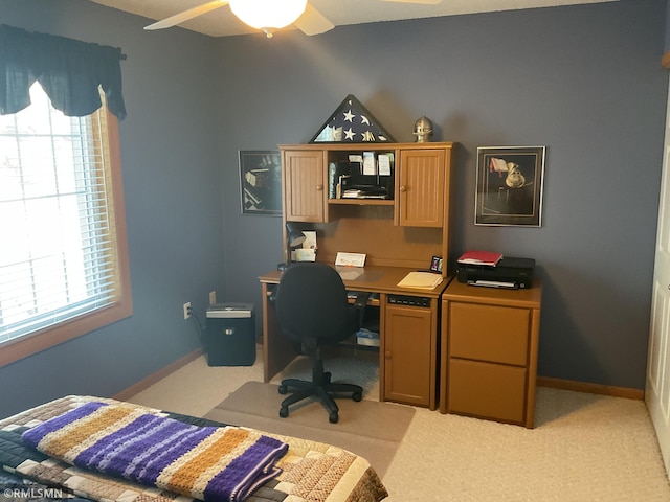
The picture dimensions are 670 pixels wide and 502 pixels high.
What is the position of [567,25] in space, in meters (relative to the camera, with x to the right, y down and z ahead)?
(1.40, -1.35, 3.39)

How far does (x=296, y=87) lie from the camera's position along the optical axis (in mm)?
4086

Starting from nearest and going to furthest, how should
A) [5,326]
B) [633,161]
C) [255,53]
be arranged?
[5,326], [633,161], [255,53]

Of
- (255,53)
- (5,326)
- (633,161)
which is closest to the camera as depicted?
(5,326)

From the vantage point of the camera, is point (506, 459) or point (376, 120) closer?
point (506, 459)

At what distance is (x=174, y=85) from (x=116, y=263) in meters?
1.30

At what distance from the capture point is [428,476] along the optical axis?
9.02ft

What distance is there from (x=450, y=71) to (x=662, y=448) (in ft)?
8.17

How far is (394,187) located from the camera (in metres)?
3.69

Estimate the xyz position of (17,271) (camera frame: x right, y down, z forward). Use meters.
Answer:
(-1.63, 0.10, 2.90)

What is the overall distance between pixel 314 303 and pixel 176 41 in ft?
6.94

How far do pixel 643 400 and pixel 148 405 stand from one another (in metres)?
3.10

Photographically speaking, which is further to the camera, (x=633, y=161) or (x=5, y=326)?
(x=633, y=161)

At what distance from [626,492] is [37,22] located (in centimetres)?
368

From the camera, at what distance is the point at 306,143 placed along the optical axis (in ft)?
13.3

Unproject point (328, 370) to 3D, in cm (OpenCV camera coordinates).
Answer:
(-5, 86, 405)

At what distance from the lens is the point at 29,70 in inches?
110

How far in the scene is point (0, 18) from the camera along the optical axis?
270 cm

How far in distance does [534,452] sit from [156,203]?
9.05 ft

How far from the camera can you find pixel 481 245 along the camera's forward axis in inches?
149

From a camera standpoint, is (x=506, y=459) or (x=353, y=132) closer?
(x=506, y=459)

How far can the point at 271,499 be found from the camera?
62.7 inches

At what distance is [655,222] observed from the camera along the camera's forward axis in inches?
133
